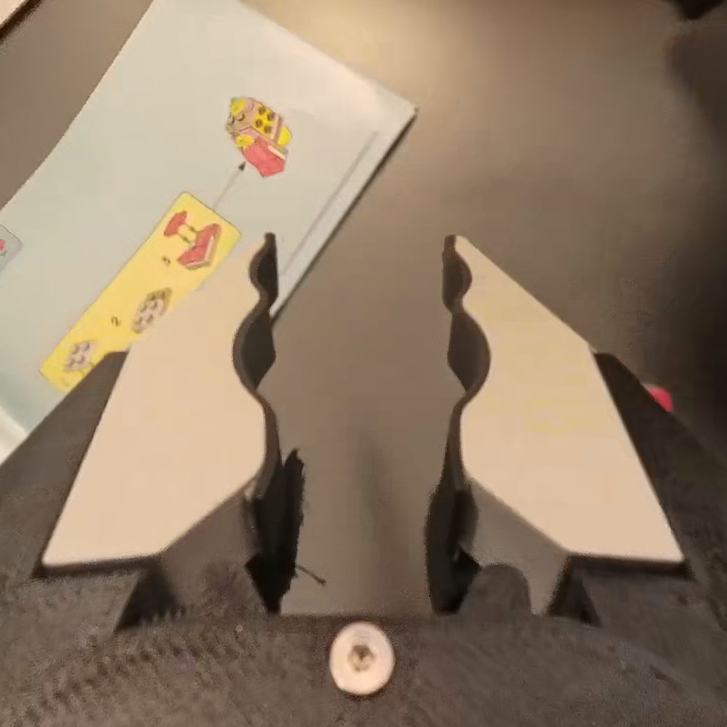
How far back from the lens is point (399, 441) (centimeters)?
19.1 cm
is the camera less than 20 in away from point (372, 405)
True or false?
true
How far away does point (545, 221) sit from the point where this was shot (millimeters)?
178 mm
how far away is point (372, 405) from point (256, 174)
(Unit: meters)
0.099 m
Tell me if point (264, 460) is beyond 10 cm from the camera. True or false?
false
